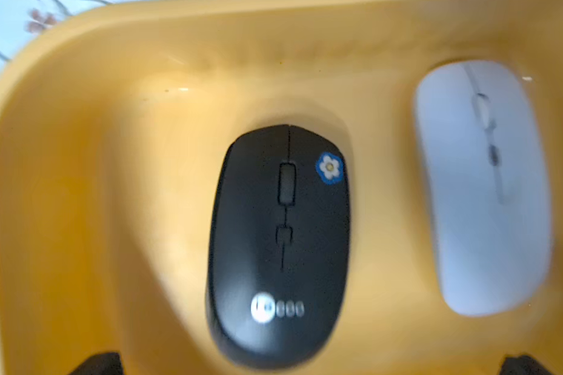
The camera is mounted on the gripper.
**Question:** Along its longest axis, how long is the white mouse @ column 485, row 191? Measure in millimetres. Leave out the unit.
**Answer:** 113

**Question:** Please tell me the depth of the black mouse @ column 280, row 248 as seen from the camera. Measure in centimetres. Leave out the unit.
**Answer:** 15.8

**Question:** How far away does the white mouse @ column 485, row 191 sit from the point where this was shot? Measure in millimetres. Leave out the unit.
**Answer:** 180

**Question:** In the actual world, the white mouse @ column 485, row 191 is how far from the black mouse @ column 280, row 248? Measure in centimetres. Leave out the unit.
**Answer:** 9.3

